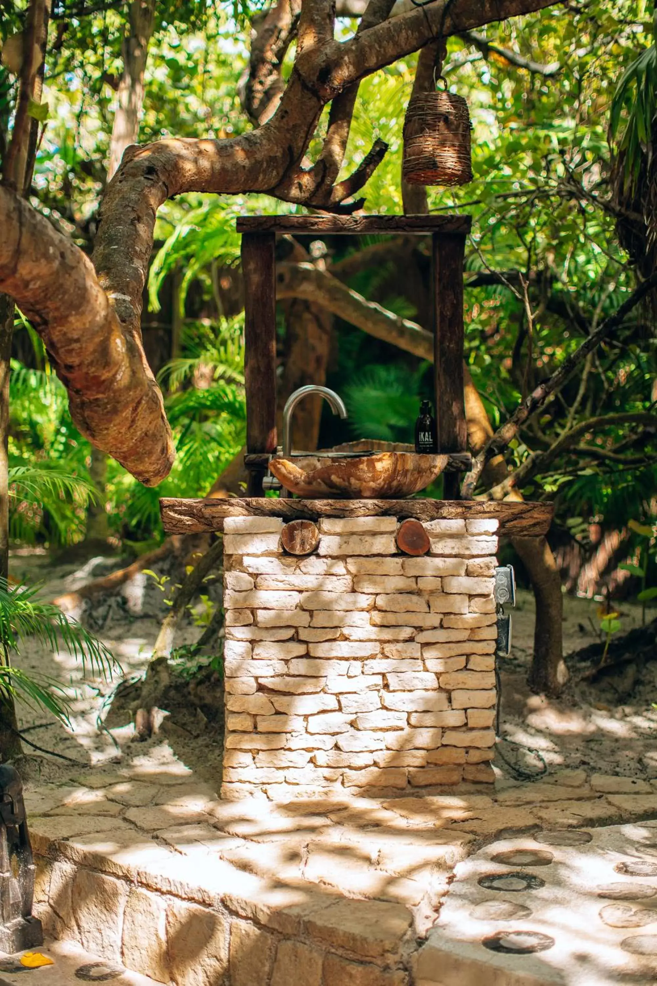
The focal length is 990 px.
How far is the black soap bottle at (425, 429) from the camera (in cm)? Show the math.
Edge pixels: (425, 399), (425, 453)
Real size ~ 28.5 cm
Apparent size = 453 - 399 = 54 px
Distance = focal length * real size / apparent size = 990 * 28.5 / 54 = 522.5 cm
